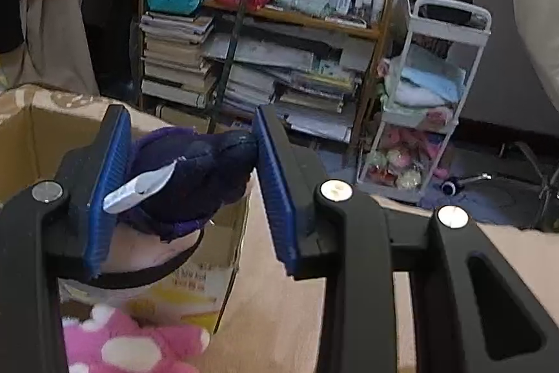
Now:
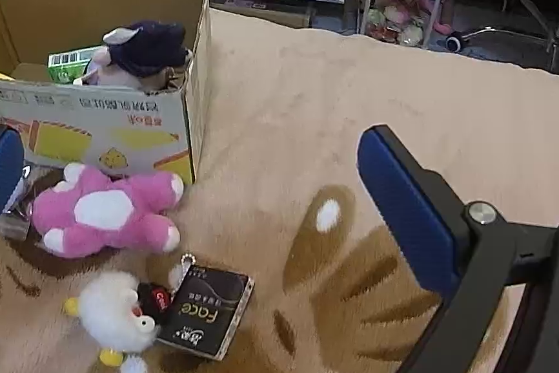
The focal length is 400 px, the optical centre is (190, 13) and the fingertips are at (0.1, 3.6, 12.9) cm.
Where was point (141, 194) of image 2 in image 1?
[170, 344]
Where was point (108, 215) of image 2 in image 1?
[135, 359]
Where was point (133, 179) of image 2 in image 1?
[162, 328]
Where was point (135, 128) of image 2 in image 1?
[176, 289]
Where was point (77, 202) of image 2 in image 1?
[104, 342]
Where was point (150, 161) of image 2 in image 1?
[178, 312]
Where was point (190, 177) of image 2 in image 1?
[214, 328]
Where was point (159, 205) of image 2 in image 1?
[186, 355]
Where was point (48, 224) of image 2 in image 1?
[75, 358]
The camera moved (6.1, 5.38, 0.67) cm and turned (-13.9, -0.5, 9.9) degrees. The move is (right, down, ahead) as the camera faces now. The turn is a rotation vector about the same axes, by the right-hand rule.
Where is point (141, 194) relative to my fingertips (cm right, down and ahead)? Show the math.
In image 1: (170, 344)
Lens distortion: too large to triangulate
Estimated depth ≈ 26.8 cm
Right of the camera ≈ -3.6 cm
Down from the camera ≈ 13.2 cm
From the fingertips = (right, down, depth) - fingertips = (-3.6, 13.2, 26.8) - (0.1, 3.6, 12.9) = (-3.7, 9.6, 13.9) cm
Between the fingers? no
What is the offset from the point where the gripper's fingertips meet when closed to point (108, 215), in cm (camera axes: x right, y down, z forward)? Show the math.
In image 1: (135, 359)
Lens distortion: too large to triangulate
Estimated depth ≈ 25.4 cm
Right of the camera ≈ -5.9 cm
Down from the camera ≈ 14.3 cm
From the fingertips = (right, down, depth) - fingertips = (-5.9, 14.3, 25.4) - (0.1, 3.6, 12.9) = (-6.0, 10.7, 12.5) cm
Between the fingers? no
